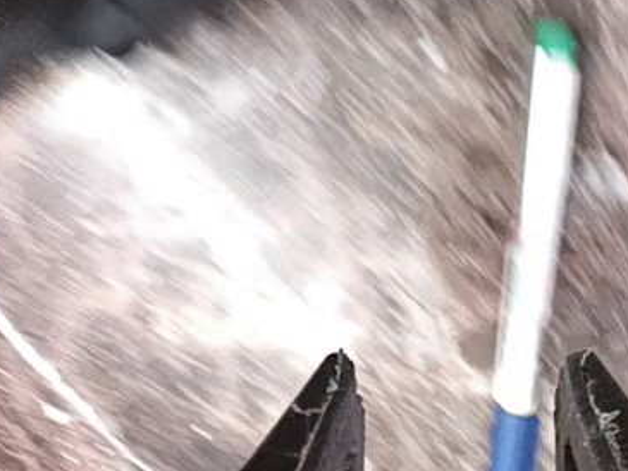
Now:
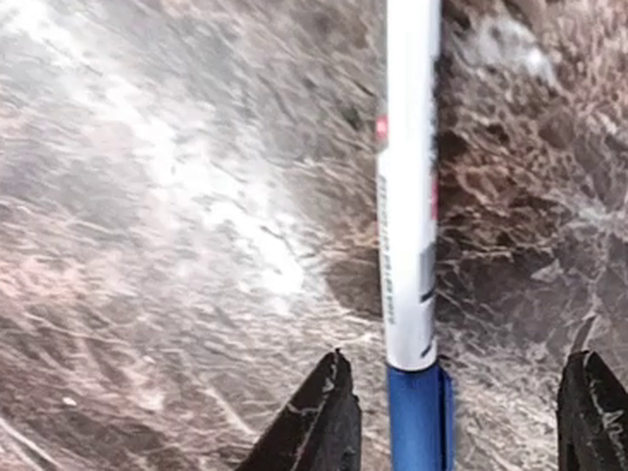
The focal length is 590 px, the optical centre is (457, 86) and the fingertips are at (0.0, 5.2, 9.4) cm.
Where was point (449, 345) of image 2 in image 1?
[543, 398]
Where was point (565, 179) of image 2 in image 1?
out of view
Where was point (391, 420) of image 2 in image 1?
[492, 457]
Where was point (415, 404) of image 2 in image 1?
[510, 443]
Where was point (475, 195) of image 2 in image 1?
[578, 287]
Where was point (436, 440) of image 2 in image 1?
out of view
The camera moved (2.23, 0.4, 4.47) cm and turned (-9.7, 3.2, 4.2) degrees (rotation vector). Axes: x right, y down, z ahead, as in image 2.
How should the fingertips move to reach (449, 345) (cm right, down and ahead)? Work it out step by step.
Same point in image 1: (543, 398)
Lens distortion: too large to triangulate
Depth by eye ≈ 11.9 cm
Right of the camera ≈ -0.2 cm
Down from the camera ≈ 5.6 cm
Offset = (right, down, depth) - fingertips = (-0.2, 5.6, 11.9) - (0.0, 5.2, 9.4) = (-0.2, 0.4, 2.5) cm
Would the fingertips close on that exact spot? no
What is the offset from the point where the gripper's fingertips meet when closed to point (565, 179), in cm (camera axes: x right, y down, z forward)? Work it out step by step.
Same point in image 1: out of view, so can't triangulate
Depth by eye ≈ 11.2 cm
Right of the camera = (x - centre x) * depth / focal length = (565 - 457) * 11.2 / 590 = 2.1 cm
Down from the camera = (y - centre y) * depth / focal length = (179 - 86) * 11.2 / 590 = 1.8 cm
Offset = (right, down, depth) - fingertips = (2.1, 1.8, 11.2) - (0.0, 5.2, 9.4) = (2.1, -3.4, 1.8) cm
Would the fingertips close on that exact spot? no
